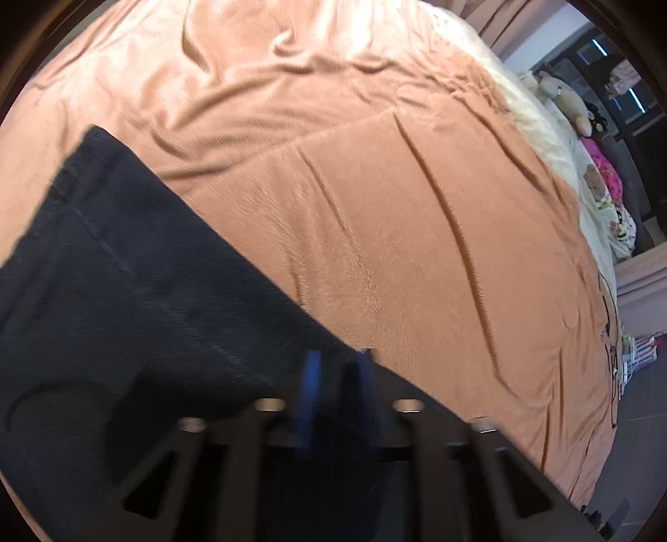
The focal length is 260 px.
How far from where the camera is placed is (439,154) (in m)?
0.218

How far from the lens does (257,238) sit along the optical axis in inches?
4.97

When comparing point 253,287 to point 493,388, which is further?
point 493,388

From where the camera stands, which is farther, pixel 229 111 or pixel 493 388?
pixel 493 388

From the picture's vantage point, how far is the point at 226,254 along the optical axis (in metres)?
0.113

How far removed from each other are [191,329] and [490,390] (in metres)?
0.212

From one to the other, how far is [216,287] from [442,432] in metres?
0.107

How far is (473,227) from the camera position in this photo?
20.4 cm

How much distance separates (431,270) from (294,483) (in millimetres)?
158

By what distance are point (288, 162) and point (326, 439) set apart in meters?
0.162

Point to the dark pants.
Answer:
(109, 292)

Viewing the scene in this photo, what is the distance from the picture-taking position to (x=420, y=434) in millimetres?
61

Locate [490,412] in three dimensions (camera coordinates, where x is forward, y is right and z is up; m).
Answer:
(0.162, 0.125, -0.101)

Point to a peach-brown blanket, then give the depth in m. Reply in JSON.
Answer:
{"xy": [375, 188], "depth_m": 0.173}

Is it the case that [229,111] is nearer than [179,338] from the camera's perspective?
No

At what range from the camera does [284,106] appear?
164mm

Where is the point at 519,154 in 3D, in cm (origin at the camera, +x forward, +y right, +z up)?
(31.5, 32.1, 23.4)

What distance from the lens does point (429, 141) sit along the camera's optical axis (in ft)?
0.722

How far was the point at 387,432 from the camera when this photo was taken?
66mm
